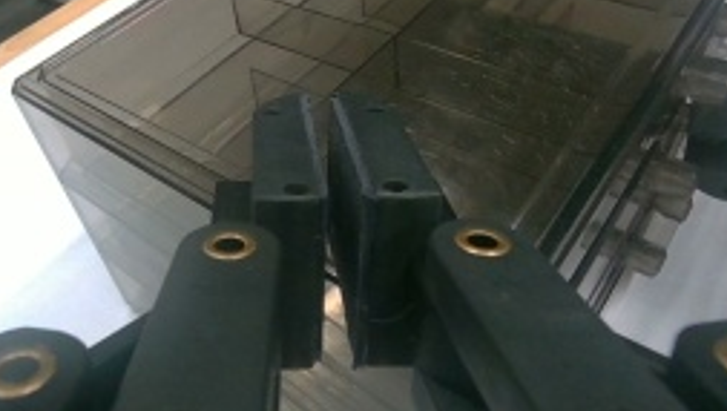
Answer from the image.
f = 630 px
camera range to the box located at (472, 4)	20 cm
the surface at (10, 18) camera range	176 cm
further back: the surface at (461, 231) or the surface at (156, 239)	The surface at (156, 239)
